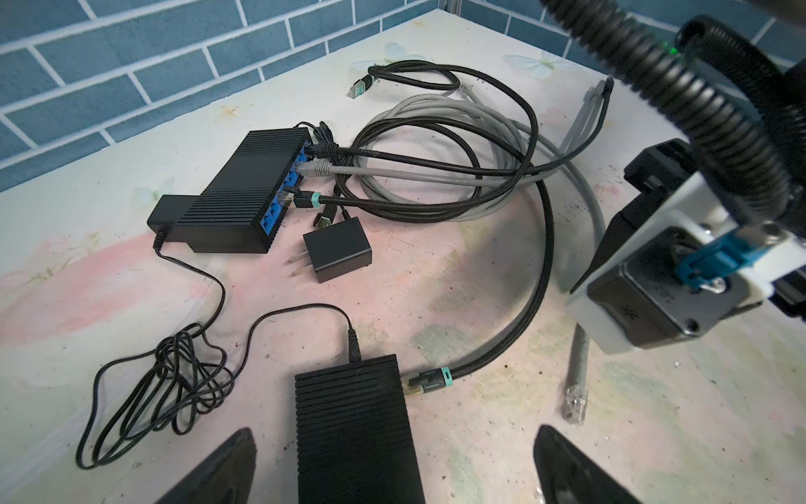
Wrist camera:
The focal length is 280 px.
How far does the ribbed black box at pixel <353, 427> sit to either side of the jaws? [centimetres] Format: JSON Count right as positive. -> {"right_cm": -2.1}
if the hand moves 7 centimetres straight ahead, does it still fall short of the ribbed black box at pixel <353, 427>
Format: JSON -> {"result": false}
